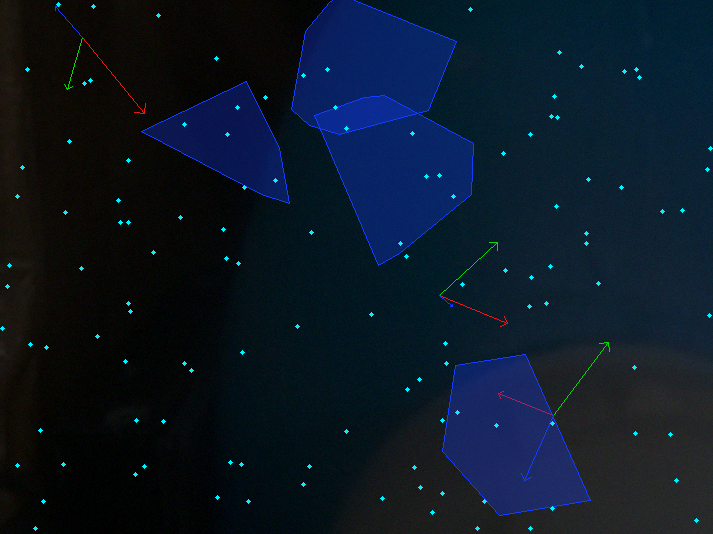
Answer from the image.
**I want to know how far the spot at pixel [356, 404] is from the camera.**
Around 70 mm

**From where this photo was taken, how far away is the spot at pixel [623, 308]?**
Around 66 mm

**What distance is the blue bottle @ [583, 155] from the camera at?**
Around 67 mm

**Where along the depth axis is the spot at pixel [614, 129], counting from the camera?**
Around 68 mm

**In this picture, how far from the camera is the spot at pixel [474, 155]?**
Around 68 mm

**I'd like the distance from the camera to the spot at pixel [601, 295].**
Around 66 mm

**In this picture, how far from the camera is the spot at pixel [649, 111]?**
Around 68 mm

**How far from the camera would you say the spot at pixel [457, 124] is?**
Around 69 mm

